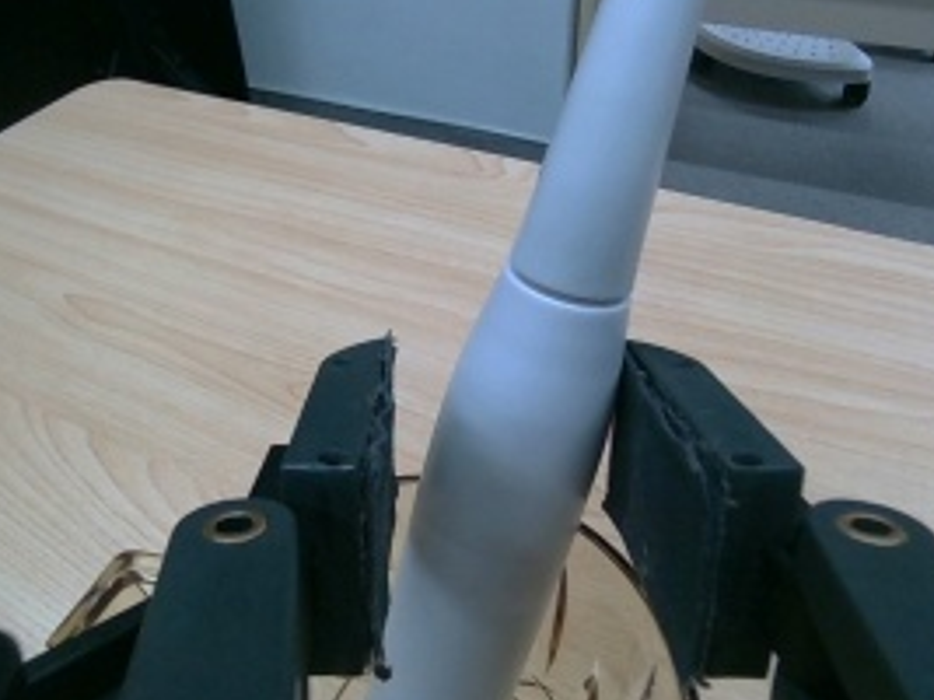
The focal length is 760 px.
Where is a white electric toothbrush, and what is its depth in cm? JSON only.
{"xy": [526, 411], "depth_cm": 8.9}
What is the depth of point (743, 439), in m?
0.075
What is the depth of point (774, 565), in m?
0.071
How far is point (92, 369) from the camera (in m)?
0.300
